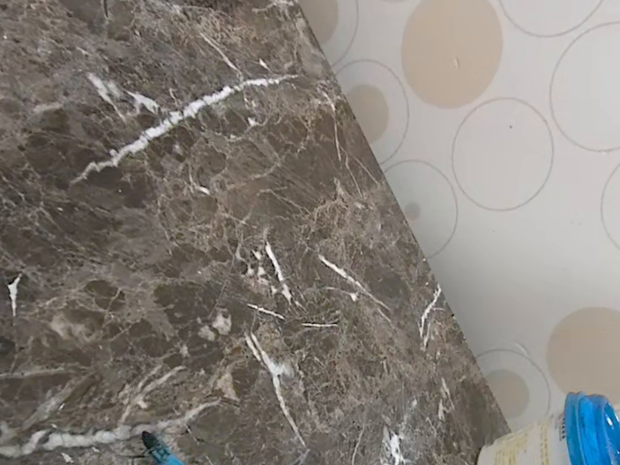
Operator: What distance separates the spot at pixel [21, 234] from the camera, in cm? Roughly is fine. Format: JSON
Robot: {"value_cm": 27}
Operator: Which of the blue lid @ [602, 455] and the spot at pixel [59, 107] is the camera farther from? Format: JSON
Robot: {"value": "blue lid @ [602, 455]"}
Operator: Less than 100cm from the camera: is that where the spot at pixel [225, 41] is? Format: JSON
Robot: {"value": true}
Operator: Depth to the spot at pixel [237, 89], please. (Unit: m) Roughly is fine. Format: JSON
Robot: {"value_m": 0.46}
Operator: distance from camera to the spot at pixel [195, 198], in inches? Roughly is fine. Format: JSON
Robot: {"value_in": 15}
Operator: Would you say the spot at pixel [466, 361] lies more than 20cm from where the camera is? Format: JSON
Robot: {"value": true}
